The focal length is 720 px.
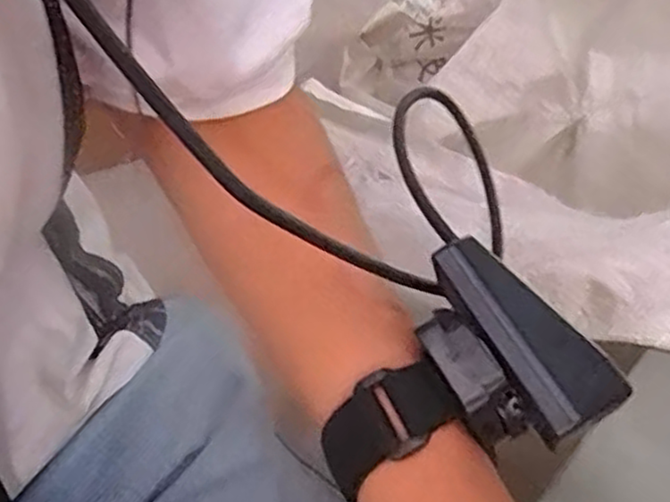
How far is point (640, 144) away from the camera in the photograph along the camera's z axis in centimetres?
56.0

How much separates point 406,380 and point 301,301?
1.98 inches

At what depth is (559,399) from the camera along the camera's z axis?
0.691ft

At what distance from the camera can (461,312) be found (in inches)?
8.92

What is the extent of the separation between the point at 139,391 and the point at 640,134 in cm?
42.4

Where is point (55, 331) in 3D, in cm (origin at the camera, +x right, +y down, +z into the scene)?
(-12.5, 3.6, 32.2)

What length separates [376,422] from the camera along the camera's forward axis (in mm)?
225

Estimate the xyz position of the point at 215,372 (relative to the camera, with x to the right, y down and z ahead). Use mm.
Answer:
(-62, 63, 371)

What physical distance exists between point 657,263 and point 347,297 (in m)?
0.169

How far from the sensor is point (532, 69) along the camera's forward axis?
0.562 metres

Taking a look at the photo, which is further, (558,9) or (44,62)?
(558,9)

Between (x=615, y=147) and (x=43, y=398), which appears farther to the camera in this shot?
(x=615, y=147)

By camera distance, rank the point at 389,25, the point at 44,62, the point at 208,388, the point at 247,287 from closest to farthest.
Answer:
the point at 44,62
the point at 247,287
the point at 208,388
the point at 389,25

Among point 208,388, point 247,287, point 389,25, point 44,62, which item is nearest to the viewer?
point 44,62

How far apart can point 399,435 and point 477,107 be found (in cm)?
39.0

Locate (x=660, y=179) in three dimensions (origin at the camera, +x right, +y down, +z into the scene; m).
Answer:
(0.254, -0.056, 0.559)

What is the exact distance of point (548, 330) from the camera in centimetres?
22.2

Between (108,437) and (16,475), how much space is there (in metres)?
0.047

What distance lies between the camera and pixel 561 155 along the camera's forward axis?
2.012 ft

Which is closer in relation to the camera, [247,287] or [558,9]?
[247,287]

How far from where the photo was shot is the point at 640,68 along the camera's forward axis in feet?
1.816

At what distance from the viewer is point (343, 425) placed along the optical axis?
0.773 ft
